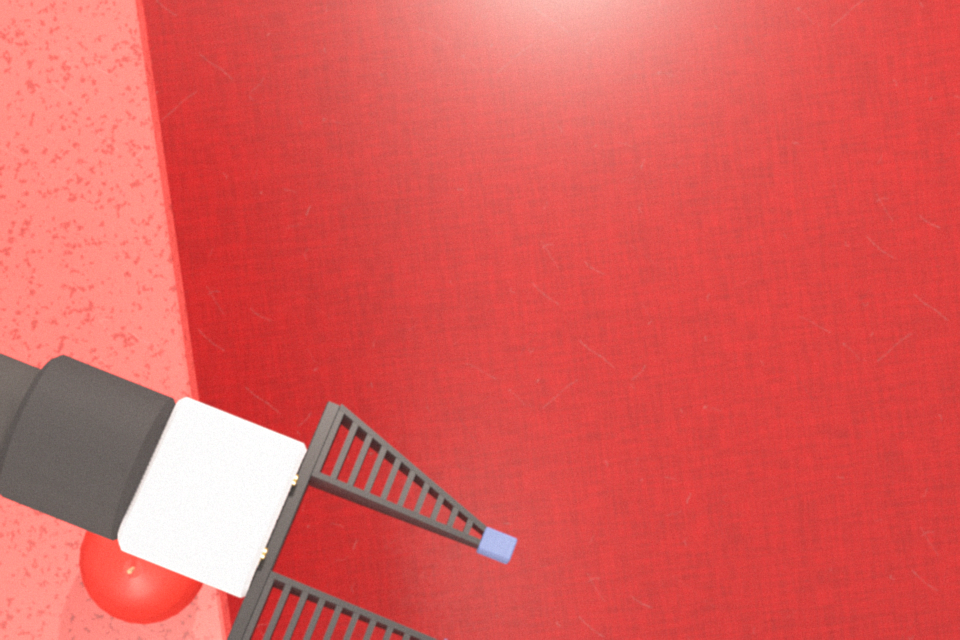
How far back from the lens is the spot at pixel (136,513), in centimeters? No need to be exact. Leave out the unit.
74
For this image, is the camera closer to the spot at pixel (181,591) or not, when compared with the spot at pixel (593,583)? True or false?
true
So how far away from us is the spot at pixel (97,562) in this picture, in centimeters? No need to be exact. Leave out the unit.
106
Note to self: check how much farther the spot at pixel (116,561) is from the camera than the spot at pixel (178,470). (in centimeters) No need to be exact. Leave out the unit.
30
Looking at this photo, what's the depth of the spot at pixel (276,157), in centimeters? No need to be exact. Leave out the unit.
181
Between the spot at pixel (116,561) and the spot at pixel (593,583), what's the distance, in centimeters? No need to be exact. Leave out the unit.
85
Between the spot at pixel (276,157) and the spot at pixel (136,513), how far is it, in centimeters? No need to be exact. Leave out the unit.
110
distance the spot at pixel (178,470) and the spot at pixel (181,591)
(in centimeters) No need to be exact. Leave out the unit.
33
